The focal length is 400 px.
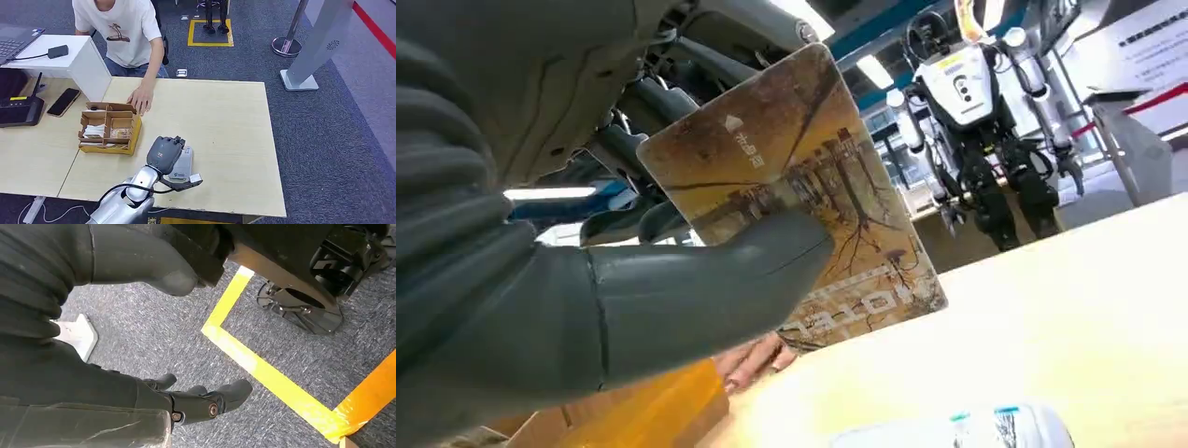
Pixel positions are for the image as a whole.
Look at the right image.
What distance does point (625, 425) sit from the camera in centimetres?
26.7

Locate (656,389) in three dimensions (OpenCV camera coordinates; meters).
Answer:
(-0.106, 0.116, 0.293)

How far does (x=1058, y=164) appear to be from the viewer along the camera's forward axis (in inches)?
44.26

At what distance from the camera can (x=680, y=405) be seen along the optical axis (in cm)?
30.4

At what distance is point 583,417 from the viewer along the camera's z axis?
0.248m

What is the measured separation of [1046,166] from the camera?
1.132 m

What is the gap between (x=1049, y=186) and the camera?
1110 millimetres

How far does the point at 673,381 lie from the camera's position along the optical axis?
305 millimetres

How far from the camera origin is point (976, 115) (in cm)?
115.2
